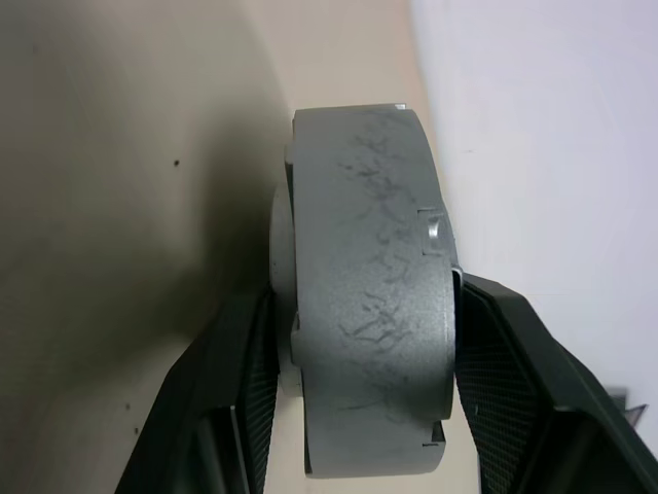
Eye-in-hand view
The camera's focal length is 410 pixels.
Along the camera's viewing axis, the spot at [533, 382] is 0.061 m out.
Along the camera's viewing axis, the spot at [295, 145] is 0.087 m out.
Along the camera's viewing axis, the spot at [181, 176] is 0.100 m out.
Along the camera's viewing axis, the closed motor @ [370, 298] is 0.073 m out.
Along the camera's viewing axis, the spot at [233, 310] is 0.076 m out.
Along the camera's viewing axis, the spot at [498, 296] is 0.077 m out.
